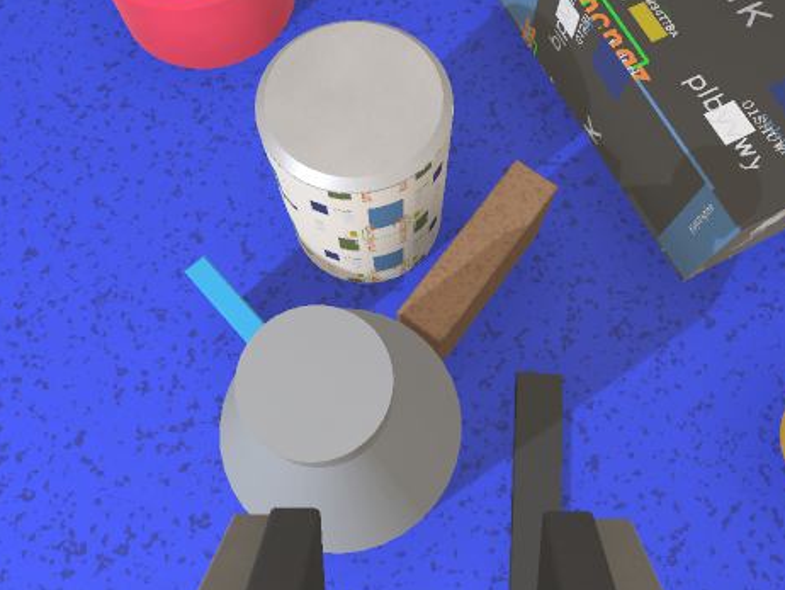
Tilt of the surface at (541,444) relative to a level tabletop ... 0 degrees
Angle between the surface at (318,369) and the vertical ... 90 degrees
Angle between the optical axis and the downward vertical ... 17 degrees
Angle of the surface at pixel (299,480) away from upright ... 26 degrees
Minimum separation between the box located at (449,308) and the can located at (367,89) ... 16 mm
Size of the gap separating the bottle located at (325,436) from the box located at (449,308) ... 20 mm
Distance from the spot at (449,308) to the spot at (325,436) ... 162 mm
